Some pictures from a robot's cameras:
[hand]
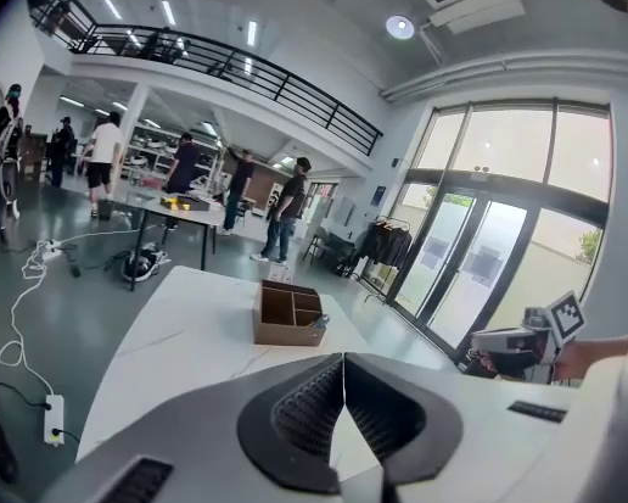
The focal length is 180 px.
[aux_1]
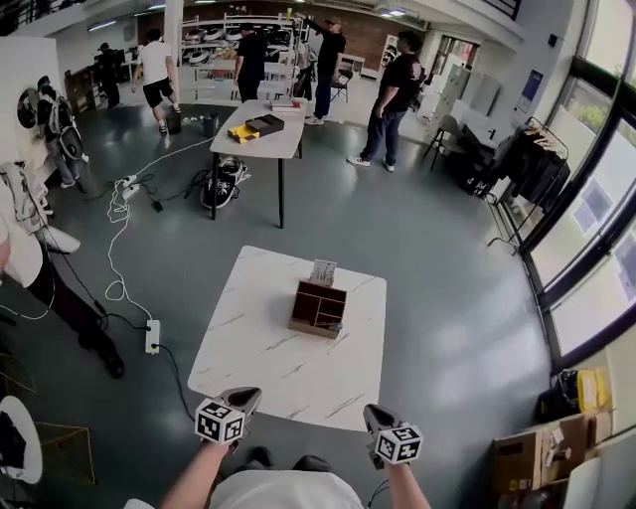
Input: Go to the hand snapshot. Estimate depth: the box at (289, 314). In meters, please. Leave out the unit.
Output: 0.54
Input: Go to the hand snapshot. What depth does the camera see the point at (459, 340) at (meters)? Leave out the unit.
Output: 1.94
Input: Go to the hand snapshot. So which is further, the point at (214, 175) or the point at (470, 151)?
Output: point at (214, 175)
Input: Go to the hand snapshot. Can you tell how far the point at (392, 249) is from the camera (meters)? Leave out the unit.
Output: 2.92
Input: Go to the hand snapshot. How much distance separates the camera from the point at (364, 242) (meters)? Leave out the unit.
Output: 3.46
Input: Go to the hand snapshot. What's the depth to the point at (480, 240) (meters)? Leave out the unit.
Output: 2.05
